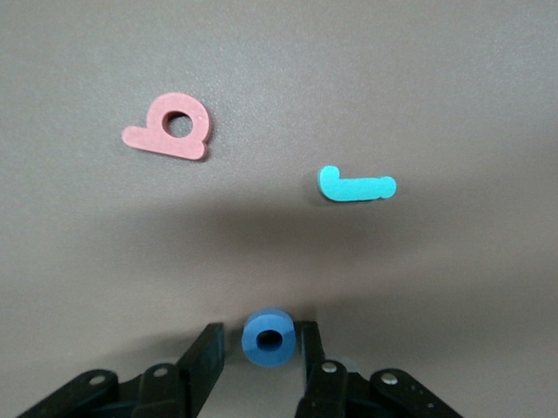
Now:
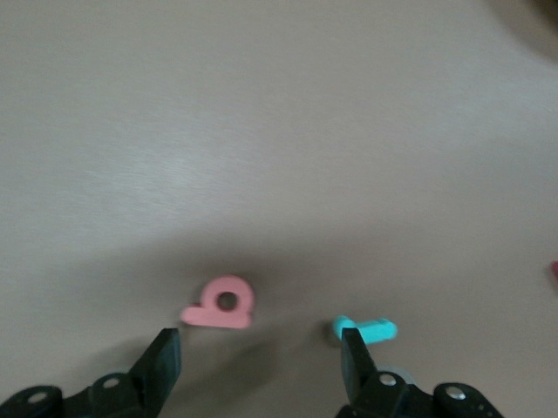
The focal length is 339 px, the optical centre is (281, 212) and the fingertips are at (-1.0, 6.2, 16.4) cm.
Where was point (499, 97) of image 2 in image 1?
out of view
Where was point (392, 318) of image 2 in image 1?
[396, 178]
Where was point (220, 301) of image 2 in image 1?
[170, 123]
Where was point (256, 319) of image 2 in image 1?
[215, 150]
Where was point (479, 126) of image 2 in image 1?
out of view
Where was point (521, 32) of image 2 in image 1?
out of view
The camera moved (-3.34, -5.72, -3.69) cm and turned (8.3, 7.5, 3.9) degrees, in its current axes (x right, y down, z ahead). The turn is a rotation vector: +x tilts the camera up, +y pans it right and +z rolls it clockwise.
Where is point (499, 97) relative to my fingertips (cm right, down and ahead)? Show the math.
Match in image 1: out of view, so can't triangulate
Depth by eye ≈ 21.1 cm
Right of the camera ≈ 13.7 cm
Down from the camera ≈ -7.3 cm
Offset = (right, down, depth) - fingertips = (13.7, -7.3, 21.1) - (-1.0, 6.2, 16.4) = (14.7, -13.5, 4.7) cm
If I closed now, would that point be between the fingertips? no
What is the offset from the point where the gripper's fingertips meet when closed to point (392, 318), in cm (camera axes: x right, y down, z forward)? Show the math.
Match in image 1: (396, 178)
Lens distortion: small
Corrected for the turn = (396, 178) rotated by (-8.3, -7.5, -3.9) degrees = (347, 222)
Shift in y = 222 - 318 = -96 px
Pixels from centre = 222 - 212 = 10 px
Depth = (focal length · move down - pixels from centre · move ahead) / shift = (339 · (-5.72) - 10 · (-3.69)) / (-96) = (-1939.08 - (-36.9)) / (-96) = -1902.18 / (-96) = 19.8 cm
Right of the camera = (x - centre x) · depth / focal length = (392 - 281) · 19.8 / 339 = 6.5 cm
Down from the camera = (y - centre y) · depth / focal length = (318 - 212) · 19.8 / 339 = 6.2 cm
Offset = (right, down, depth) - fingertips = (6.5, 6.2, 19.8) - (-1.0, 6.2, 16.4) = (7.5, 0.0, 3.4) cm
If I closed now, would that point be between the fingertips? no
